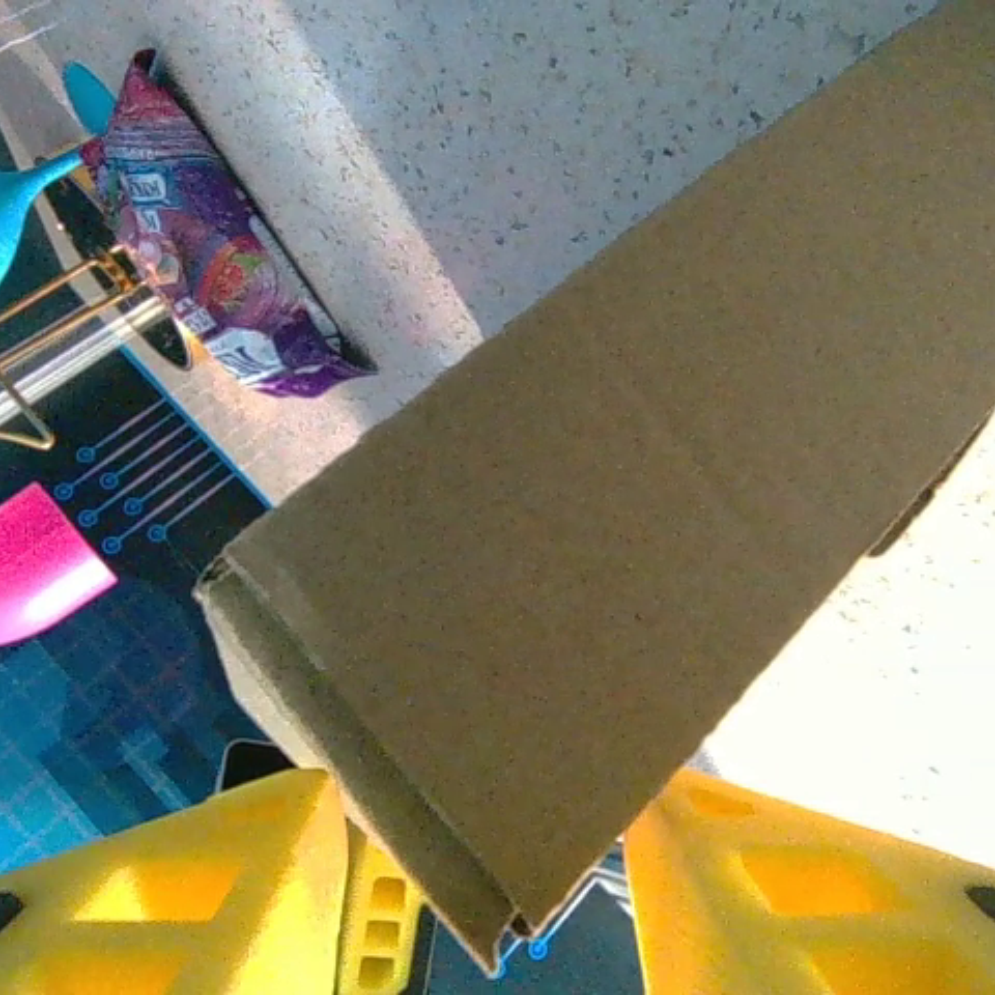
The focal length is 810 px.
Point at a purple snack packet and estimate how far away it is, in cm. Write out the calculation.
Pixel: (179, 212)
Opposite edges: (114, 114), (305, 396)
Size in the image = √((305 - 114)² + (396 - 114)²) = 341 px
Real size ≈ 15.7 cm
Depth = focal length × real size / size in the image = 810 × 15.7 / 341 = 37.3 cm
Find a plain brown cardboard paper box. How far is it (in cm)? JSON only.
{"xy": [506, 612], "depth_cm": 7.5}
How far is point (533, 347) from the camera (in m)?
0.08
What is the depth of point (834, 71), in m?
0.14
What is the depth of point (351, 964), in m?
0.23
